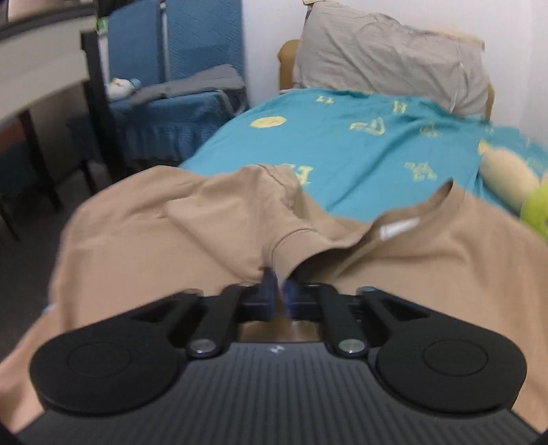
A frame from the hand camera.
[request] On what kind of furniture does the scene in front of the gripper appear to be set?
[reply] The scene appears to be set on a bed.
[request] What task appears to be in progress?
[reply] Handling or folding a garment
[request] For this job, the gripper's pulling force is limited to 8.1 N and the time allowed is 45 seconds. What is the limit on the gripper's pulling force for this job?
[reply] 8.1 N
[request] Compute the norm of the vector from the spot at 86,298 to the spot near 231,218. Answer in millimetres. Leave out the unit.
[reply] 141
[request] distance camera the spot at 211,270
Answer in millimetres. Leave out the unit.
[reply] 182
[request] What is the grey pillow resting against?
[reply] A wooden headboard
